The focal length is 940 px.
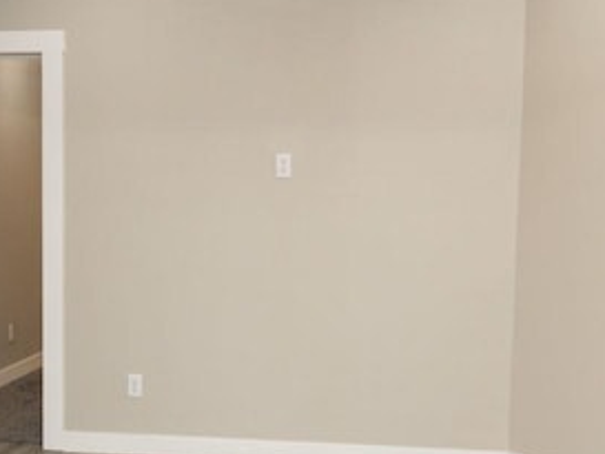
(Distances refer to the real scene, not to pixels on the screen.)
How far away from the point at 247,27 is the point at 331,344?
1.65m

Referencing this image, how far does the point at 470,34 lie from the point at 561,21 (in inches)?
16.4

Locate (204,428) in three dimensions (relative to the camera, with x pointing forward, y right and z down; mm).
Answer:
(4851, -509, 1053)

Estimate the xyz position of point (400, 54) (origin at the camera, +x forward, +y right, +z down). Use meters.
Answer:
(4.75, 0.47, -0.84)

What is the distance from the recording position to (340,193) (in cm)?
478

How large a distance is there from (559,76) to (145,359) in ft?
8.02

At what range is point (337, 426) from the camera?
189 inches

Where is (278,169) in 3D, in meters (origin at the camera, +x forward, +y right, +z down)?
(4.80, -0.13, -0.29)

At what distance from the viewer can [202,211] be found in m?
4.83

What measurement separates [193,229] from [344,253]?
0.78 m

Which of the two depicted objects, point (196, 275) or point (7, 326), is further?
point (7, 326)

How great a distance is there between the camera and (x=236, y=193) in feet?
15.8

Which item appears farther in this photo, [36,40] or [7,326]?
[7,326]

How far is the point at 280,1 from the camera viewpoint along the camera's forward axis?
4792mm

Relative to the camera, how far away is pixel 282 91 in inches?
189

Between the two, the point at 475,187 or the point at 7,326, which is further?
the point at 7,326

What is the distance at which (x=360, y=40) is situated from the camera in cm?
476

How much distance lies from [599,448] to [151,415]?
2.17 meters

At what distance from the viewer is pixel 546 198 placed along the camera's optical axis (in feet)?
15.0

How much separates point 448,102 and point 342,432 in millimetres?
1726

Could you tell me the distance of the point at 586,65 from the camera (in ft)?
14.5
